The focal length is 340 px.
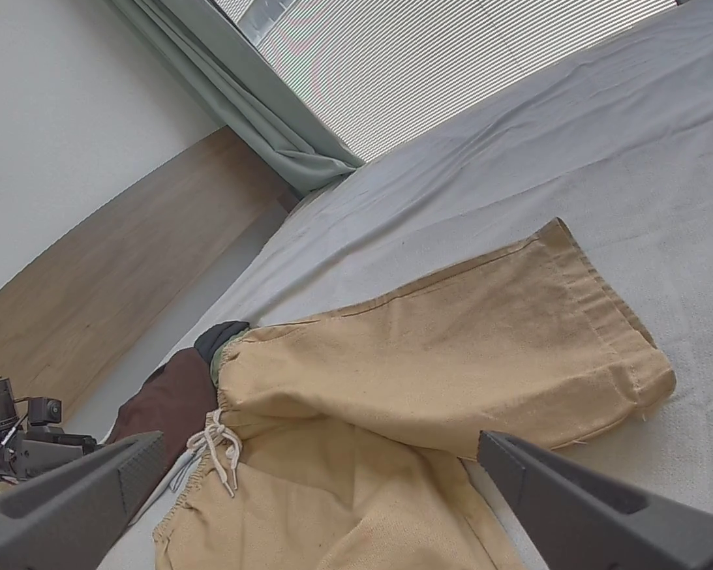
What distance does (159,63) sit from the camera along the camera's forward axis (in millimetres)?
1124

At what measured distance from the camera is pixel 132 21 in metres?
0.97

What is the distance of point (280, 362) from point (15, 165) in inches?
43.91

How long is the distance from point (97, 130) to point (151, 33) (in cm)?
48.1

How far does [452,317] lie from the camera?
324 millimetres

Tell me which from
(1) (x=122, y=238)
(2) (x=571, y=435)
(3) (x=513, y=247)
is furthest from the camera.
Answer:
(1) (x=122, y=238)

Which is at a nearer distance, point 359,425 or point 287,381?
point 359,425

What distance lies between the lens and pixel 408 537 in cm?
15.9

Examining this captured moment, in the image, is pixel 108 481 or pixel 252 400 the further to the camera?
pixel 252 400

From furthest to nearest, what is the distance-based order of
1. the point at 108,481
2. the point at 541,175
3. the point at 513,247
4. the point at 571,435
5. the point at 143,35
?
the point at 143,35, the point at 541,175, the point at 513,247, the point at 571,435, the point at 108,481

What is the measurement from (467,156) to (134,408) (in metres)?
0.78

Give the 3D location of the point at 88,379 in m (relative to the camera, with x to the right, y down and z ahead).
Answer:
(-0.733, 0.273, 0.751)

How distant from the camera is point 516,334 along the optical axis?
0.854 ft

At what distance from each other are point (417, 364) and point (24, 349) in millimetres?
1004

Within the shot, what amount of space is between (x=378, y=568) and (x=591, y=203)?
364mm

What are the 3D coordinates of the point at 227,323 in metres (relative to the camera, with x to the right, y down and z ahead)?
(-0.253, 0.078, 0.636)

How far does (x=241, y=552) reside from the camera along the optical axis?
24.0 centimetres

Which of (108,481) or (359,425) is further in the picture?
(359,425)

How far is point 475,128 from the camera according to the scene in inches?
29.40

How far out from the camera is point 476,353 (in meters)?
0.27

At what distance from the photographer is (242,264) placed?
1.21 m

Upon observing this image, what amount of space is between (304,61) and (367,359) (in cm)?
118.8

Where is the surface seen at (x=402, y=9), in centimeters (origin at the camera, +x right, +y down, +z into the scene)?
(16.9, -87.6, 89.4)
